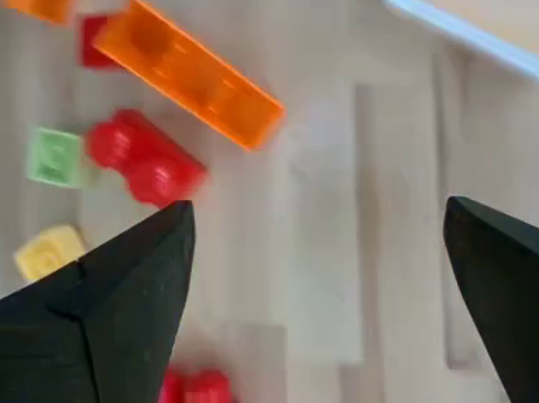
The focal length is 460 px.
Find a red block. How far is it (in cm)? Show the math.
Position in the image: (140, 159)
Opposite edges: (99, 122), (186, 196)
Span in the image = √((186 − 99)² + (196 − 122)²) = 114 px
Physical span ≈ 6.2 cm
Distance from the camera = focal length × physical span ÷ span in the image = 460 × 6.2 ÷ 114 = 25.0 cm
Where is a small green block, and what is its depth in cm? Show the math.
Position in the image: (55, 157)
Opposite edges: (55, 130), (55, 185)
Span in the image = 185 − 130 = 55 px
Physical span ≈ 3.3 cm
Distance from the camera = focal length × physical span ÷ span in the image = 460 × 3.3 ÷ 55 = 27.6 cm
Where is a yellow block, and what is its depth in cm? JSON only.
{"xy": [52, 252], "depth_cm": 27.5}
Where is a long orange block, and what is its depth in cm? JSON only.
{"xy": [191, 71], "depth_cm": 23.8}
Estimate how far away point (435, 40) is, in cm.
24.5
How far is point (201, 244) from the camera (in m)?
0.276
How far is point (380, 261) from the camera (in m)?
0.251
